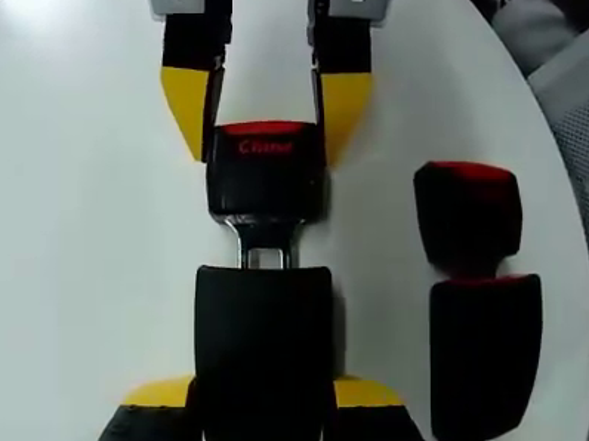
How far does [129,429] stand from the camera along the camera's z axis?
2.28 inches

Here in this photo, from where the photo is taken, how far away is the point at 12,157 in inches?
6.16

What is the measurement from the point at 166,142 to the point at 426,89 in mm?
160

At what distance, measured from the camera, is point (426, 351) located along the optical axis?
5.01 inches

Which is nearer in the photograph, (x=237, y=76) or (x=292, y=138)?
(x=292, y=138)

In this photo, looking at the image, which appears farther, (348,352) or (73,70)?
(73,70)

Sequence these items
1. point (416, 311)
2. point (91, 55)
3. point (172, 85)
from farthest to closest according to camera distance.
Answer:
point (91, 55) > point (416, 311) > point (172, 85)

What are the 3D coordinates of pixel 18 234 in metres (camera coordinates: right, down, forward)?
(-0.170, 0.008, 0.139)

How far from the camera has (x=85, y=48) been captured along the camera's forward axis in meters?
0.188

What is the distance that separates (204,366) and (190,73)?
0.361 ft

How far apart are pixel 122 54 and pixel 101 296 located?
6.82 inches

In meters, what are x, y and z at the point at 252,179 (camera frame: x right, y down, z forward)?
(-0.017, -0.016, 0.125)

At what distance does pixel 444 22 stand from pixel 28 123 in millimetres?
339

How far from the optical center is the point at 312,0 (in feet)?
0.330

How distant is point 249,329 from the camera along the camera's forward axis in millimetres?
100

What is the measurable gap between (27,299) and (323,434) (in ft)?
0.560

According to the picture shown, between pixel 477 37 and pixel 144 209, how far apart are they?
280 millimetres

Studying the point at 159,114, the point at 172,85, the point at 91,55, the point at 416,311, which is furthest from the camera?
the point at 91,55

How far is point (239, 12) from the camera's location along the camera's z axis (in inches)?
7.63

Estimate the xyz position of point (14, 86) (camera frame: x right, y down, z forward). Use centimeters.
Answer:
(-25.1, -12.7, 18.0)

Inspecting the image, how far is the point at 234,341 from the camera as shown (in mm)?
99

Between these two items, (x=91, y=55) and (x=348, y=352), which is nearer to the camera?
(x=348, y=352)

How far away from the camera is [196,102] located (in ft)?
0.387
